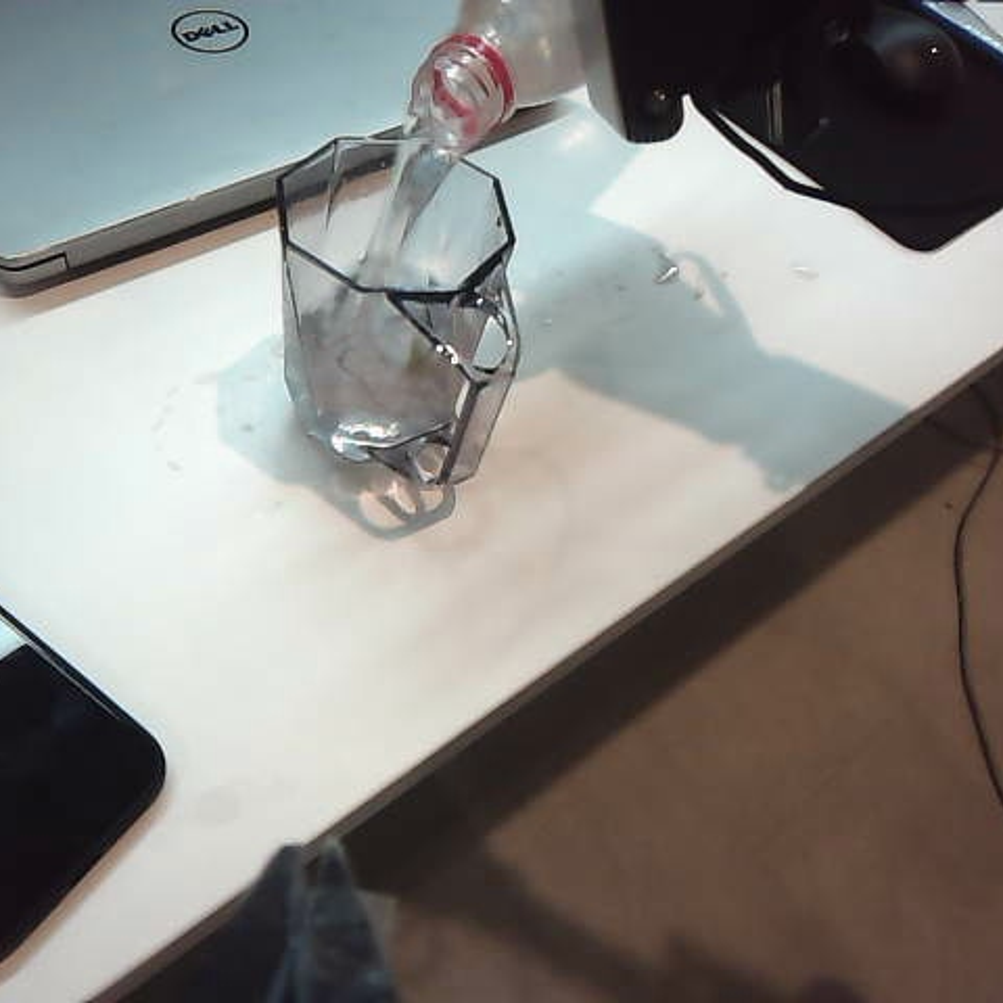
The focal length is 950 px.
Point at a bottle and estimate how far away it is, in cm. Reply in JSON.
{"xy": [506, 57], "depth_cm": 31.7}
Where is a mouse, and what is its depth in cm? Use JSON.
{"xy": [912, 61], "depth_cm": 54.9}
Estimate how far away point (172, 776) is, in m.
0.306
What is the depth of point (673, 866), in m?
1.093
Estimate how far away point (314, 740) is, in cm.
31.7
